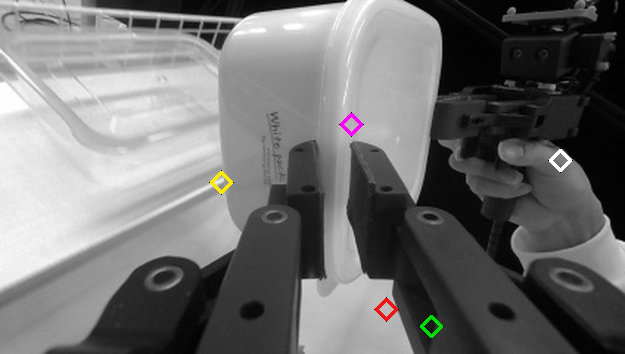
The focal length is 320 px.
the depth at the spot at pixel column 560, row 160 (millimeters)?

Roughly 227 millimeters from the viewpoint.

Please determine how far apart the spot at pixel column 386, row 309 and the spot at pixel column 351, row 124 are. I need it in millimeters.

It comes to 454 millimeters.

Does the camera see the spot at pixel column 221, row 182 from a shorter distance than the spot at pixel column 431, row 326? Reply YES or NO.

NO

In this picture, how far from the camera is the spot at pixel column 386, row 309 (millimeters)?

About 496 millimeters.

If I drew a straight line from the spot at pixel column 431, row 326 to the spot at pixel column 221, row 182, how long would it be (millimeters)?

Approximately 206 millimeters.

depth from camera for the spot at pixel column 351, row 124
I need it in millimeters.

That's 114 millimeters.

